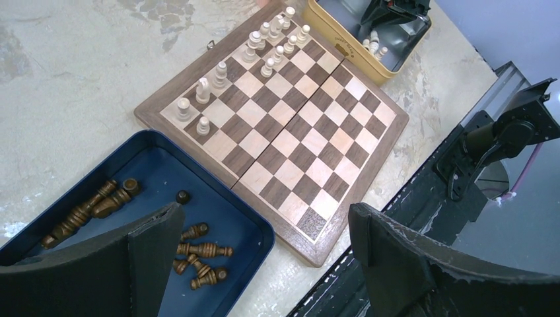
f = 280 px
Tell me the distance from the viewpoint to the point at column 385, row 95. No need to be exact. About 0.46 metres from the camera.
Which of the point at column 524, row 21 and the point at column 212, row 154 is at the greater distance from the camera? The point at column 524, row 21, it's more distant.
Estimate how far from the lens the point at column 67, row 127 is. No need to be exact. It's about 0.32 metres away.
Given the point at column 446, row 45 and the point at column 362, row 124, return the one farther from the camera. The point at column 446, row 45 is deeper.
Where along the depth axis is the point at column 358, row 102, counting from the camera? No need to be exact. I'd estimate 0.43 metres.
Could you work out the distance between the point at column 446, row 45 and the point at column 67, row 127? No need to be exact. That's roughly 0.68 metres.
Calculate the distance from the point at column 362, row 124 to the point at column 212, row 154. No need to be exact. That's roughly 0.22 metres.
